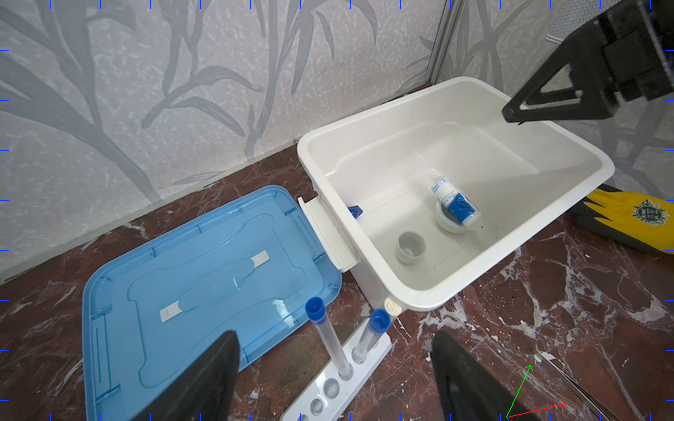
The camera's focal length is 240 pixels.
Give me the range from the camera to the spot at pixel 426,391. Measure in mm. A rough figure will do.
298 millimetres
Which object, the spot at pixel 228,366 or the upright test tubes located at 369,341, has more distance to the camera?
the upright test tubes located at 369,341
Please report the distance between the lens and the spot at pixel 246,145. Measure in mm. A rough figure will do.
531 millimetres
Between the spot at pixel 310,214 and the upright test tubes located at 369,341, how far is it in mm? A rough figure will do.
133 millimetres
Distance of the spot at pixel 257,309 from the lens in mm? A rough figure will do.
348 millimetres
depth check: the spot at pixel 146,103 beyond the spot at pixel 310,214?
yes
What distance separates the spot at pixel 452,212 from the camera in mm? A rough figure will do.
387 millimetres
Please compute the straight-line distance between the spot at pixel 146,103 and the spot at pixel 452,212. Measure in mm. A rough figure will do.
522 millimetres
